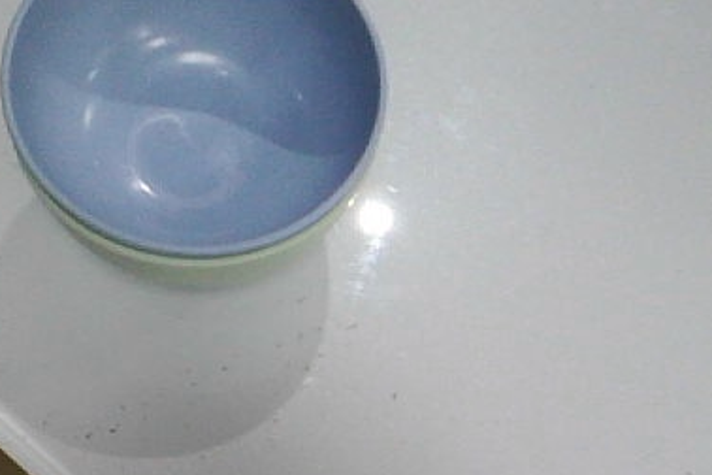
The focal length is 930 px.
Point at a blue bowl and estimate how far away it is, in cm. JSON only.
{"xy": [191, 74], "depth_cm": 38.5}
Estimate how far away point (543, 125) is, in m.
0.414
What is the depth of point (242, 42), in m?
0.379
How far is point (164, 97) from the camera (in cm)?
38.4
